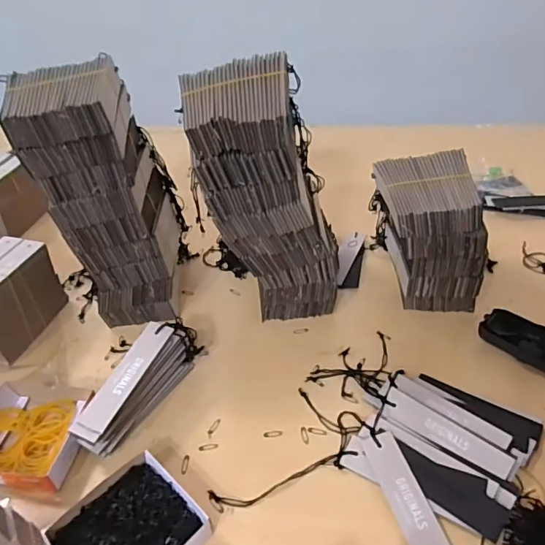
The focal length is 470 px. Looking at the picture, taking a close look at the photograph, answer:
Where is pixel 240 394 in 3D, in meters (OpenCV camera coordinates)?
(-0.036, 0.136, 0.523)

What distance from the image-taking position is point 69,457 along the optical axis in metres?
0.451

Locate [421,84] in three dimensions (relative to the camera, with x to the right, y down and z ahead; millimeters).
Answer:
(620, -781, 1937)

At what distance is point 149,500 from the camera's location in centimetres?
41.4

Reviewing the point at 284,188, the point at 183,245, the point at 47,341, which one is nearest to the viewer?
the point at 284,188

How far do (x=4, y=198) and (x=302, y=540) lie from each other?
0.676 m

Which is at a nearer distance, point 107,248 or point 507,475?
point 507,475

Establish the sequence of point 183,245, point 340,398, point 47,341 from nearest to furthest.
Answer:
point 340,398 → point 47,341 → point 183,245

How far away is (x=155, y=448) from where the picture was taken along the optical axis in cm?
46.6

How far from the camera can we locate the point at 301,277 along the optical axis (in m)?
0.561

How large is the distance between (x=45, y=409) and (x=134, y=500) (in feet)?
0.535

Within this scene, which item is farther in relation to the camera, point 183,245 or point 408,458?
point 183,245

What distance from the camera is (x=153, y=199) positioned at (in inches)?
23.11

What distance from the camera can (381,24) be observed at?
2017mm

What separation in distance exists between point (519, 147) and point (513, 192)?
0.722 feet

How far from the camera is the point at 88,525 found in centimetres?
40.3

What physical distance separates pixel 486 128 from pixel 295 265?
30.71 inches

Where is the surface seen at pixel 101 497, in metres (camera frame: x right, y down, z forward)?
(-0.153, 0.202, 0.418)

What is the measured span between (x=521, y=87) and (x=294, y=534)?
175.4 cm

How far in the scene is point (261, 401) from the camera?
514mm

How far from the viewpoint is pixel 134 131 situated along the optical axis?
1.837ft

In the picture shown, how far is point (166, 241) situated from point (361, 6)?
190.4 cm
